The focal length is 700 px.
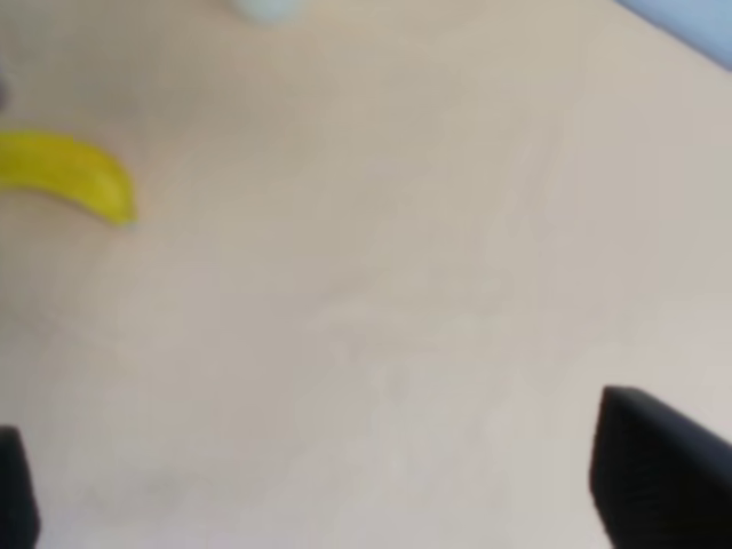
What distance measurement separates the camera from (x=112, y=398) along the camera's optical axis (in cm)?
39.9

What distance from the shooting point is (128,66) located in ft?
1.384

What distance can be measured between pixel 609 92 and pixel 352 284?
205mm

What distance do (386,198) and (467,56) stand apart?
4.14 inches

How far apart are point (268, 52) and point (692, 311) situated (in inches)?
12.06

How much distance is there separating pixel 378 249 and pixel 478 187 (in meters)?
0.074

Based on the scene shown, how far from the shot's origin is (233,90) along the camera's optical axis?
16.77 inches

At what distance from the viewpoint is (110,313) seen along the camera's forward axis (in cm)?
40.4

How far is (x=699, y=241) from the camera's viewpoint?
444mm

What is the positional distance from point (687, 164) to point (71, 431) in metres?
0.404

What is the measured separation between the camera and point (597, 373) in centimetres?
42.9

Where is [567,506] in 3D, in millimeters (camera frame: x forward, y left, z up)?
(419, -116, -128)

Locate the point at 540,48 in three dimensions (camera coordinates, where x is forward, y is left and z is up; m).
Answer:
(0.448, -0.106, 0.153)

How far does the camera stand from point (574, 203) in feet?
1.440

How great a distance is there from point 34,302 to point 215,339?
0.337 feet

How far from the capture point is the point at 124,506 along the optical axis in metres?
0.393

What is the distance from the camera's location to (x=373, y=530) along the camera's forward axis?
40.5 cm

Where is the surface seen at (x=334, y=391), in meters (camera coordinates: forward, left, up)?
(0.411, 0.022, -0.060)
